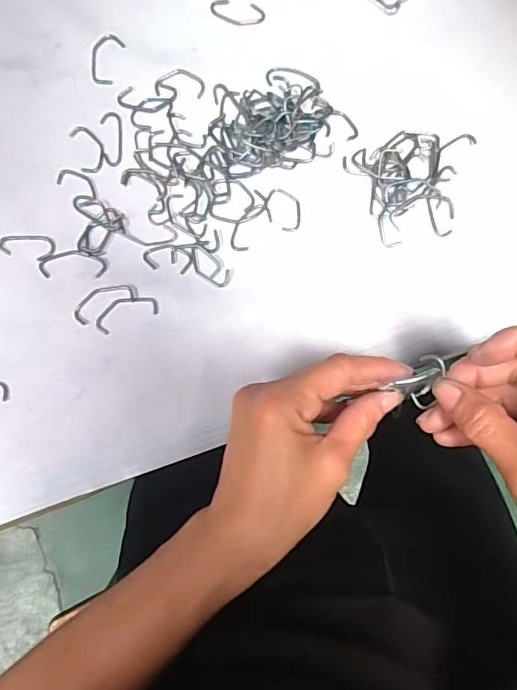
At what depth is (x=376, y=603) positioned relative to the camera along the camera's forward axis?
0.924 ft

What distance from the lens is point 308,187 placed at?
1.082ft

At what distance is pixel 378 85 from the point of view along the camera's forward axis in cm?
33.7

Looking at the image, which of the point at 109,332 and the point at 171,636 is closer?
the point at 171,636

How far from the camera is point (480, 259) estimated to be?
327 millimetres

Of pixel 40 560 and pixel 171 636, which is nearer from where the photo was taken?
pixel 171 636

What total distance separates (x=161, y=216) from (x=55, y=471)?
17.4cm

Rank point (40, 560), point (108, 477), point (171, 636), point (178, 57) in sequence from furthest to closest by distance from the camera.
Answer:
point (40, 560)
point (178, 57)
point (108, 477)
point (171, 636)

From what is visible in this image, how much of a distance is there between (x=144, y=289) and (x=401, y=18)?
25.9cm

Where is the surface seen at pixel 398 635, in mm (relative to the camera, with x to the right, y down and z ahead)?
(75, 155, 265)

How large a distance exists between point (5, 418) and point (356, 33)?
34.6 centimetres

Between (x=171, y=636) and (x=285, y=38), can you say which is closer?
(x=171, y=636)

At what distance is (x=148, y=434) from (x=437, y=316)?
19.9cm

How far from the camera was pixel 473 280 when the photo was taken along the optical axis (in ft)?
1.065

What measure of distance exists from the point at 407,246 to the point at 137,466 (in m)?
0.224

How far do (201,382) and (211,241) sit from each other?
0.092 m

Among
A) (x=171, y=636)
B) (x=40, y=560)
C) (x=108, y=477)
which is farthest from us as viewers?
(x=40, y=560)

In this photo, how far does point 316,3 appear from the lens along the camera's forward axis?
344 mm

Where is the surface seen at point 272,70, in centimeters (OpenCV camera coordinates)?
(0.9, -18.5, 33.4)

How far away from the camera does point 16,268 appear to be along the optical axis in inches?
12.50

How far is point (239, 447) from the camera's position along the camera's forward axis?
0.243 meters

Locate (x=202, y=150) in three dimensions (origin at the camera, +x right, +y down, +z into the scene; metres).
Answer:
(-0.037, -0.129, 0.328)

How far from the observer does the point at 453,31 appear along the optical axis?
34.6 centimetres
